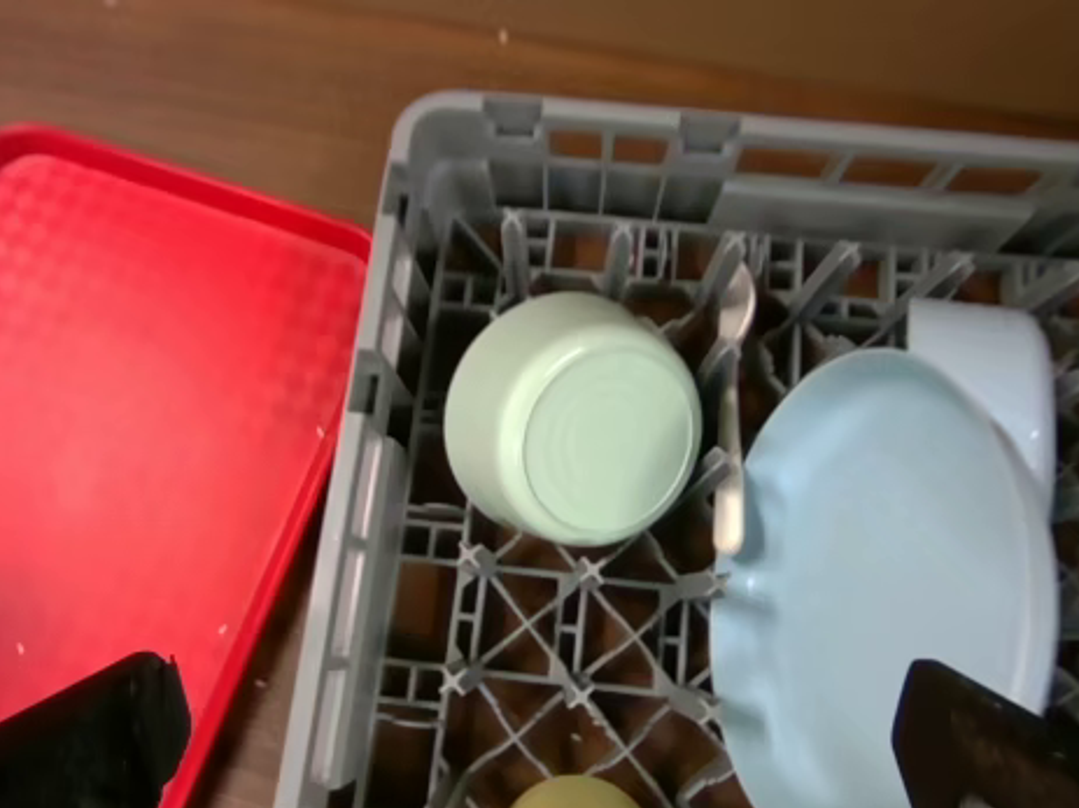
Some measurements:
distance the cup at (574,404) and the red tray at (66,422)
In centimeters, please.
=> 31.0 centimeters
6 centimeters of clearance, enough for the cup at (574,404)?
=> No
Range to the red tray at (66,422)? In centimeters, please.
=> 43.2 centimeters
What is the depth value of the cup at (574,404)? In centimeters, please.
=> 31.3 centimeters
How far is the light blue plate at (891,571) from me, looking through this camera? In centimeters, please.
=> 29.0 centimeters
